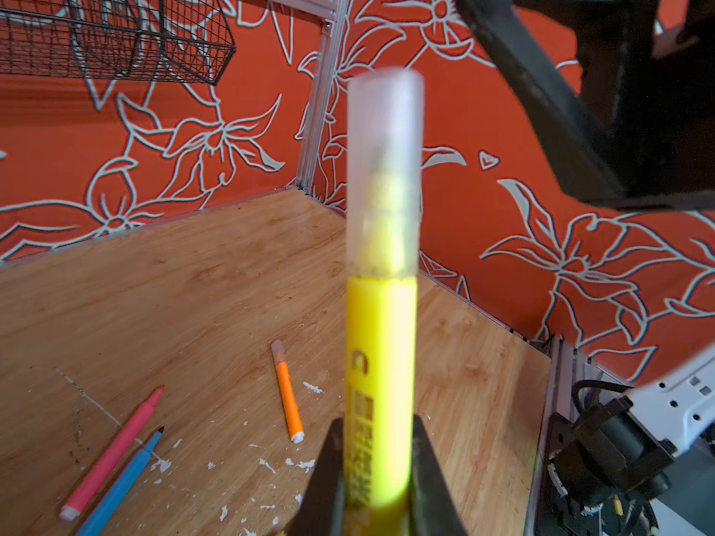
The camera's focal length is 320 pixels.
Given point (x=585, y=277) and point (x=567, y=12), the farther one from the lens is point (x=585, y=277).
Point (x=714, y=267) appears at a camera distance of twenty inches.
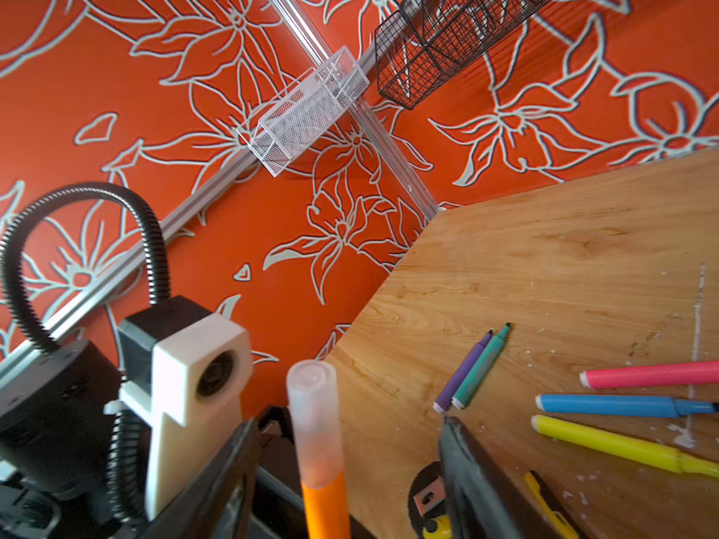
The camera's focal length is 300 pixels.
Given point (x=410, y=494) and point (x=373, y=370), the farther one from the lens is point (x=373, y=370).
Point (x=612, y=428) appears at a camera distance of ten inches.
